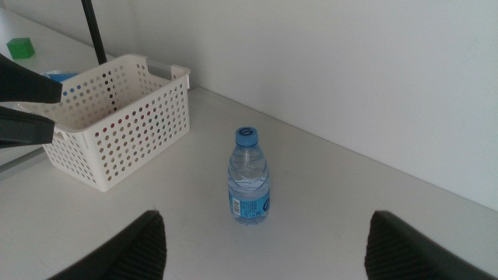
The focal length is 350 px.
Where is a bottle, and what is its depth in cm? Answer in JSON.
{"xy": [247, 167], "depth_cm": 49.4}
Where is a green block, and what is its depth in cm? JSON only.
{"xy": [19, 46], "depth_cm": 105.6}
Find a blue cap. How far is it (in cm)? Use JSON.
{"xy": [246, 133], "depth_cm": 50.5}
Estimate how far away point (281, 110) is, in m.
0.773
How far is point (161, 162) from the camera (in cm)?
71.5
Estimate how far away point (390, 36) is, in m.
0.549
